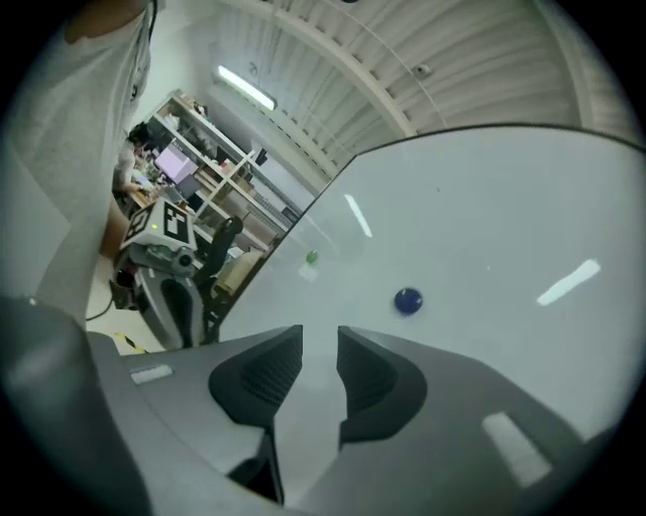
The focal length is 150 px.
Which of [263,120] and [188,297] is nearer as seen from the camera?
[188,297]

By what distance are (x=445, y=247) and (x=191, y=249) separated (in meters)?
0.330

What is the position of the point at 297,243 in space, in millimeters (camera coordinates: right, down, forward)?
(-73, -36, 426)

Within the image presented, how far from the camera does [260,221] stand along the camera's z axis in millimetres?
3470

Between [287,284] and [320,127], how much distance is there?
8.205 ft

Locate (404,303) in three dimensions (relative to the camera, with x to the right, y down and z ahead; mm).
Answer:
(80, 47, 136)

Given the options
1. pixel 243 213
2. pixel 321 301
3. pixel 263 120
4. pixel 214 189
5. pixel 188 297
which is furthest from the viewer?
pixel 243 213

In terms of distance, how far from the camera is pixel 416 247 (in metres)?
0.181

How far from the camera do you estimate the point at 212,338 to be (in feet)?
1.520

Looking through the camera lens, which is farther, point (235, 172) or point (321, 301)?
point (235, 172)

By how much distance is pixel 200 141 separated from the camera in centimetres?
181.0

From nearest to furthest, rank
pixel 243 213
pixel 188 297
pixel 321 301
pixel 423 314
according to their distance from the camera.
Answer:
pixel 423 314, pixel 188 297, pixel 321 301, pixel 243 213

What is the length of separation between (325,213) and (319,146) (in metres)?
2.538

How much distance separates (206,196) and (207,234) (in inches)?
23.53

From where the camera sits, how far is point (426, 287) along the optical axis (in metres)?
0.145

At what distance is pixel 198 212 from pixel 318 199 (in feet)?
7.314

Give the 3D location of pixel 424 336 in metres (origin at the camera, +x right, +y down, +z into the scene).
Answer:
(0.096, 0.076, 0.119)

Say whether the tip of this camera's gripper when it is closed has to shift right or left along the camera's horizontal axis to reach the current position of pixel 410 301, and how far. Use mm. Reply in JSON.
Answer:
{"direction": "right", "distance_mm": 92}

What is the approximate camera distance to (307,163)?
2710 millimetres

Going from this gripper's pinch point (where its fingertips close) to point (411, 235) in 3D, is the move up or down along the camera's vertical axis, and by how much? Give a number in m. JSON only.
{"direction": "up", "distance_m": 0.082}

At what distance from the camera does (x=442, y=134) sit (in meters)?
0.277

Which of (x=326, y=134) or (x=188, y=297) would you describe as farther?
(x=326, y=134)

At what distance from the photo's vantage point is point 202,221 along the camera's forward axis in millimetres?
2076

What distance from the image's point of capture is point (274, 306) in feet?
1.030

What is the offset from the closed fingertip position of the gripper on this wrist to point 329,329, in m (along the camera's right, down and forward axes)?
(0.016, 0.047, 0.089)

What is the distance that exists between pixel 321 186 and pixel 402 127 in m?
2.019

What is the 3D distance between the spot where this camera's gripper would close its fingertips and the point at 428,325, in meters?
0.111
